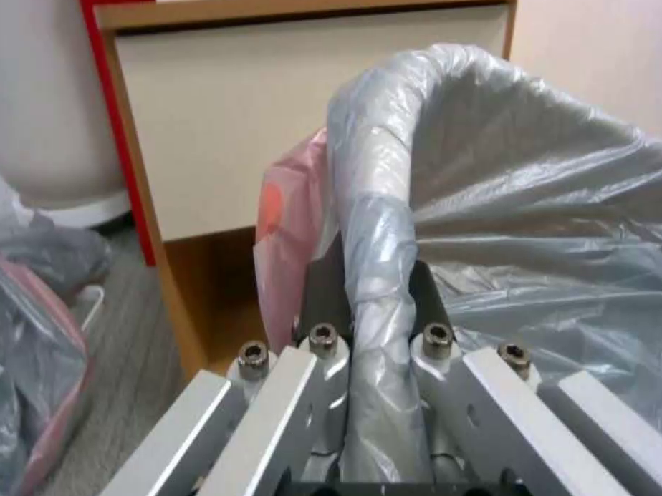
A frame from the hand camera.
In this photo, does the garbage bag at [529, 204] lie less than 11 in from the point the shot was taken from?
yes
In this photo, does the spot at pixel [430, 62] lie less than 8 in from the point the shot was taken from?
yes
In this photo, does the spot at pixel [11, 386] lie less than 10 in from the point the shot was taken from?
no
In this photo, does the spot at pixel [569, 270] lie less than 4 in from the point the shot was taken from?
no
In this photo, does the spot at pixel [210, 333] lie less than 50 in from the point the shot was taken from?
yes
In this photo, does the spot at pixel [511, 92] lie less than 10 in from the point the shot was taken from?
yes
